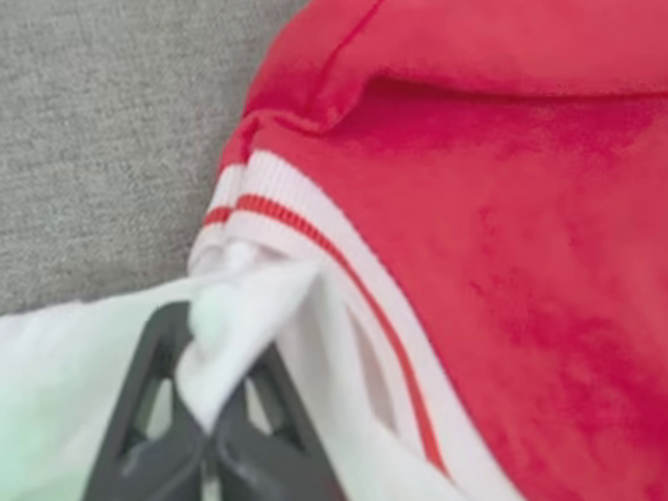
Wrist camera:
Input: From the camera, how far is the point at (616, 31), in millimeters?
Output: 162
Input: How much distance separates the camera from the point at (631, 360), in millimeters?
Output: 152
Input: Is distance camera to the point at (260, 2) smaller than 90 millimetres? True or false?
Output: false
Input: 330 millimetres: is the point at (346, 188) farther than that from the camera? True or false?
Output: false
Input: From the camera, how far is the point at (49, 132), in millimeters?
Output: 141
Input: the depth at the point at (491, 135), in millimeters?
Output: 160
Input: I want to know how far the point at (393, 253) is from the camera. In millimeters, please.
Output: 146
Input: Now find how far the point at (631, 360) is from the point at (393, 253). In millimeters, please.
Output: 45
